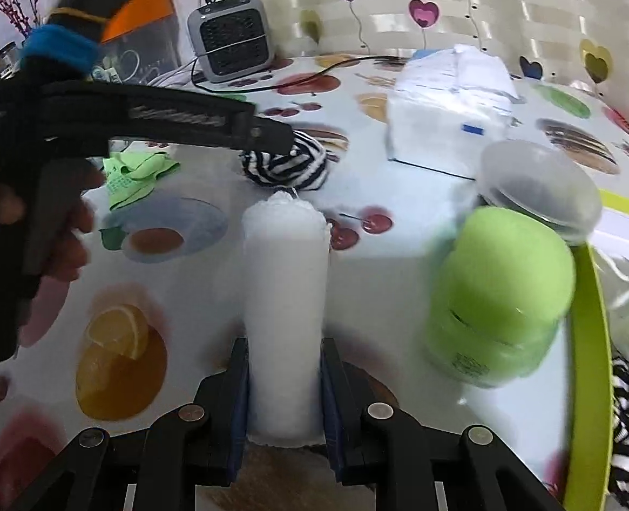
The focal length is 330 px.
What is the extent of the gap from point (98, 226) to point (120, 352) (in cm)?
13.9

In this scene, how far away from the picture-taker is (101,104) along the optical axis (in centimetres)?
8.2

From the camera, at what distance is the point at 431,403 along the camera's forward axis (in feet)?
0.41

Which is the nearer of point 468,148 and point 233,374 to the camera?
point 233,374

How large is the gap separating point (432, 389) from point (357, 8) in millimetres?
532

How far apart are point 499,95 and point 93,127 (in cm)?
22.3

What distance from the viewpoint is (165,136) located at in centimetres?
10.1

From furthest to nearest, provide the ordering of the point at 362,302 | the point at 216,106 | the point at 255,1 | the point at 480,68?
the point at 255,1
the point at 480,68
the point at 362,302
the point at 216,106

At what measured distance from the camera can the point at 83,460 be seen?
0.05m

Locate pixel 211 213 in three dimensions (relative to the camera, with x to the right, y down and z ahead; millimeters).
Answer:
(-72, -30, 228)

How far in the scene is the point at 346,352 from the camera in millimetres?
148

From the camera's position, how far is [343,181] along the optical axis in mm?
234

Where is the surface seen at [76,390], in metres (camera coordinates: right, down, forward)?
(-0.133, 0.077, 0.141)

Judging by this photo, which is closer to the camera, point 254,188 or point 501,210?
point 501,210

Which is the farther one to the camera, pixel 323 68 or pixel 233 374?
pixel 323 68

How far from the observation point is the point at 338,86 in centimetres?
37.3

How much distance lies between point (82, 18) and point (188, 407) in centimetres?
13.2

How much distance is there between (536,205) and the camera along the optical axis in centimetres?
11.9

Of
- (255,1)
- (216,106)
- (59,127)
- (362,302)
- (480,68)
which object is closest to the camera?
(59,127)

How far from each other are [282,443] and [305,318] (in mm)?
44

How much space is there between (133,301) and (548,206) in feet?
0.75

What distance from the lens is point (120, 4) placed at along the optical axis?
0.265 feet

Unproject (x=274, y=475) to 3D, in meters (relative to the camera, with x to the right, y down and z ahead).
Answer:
(-0.014, 0.089, 0.112)
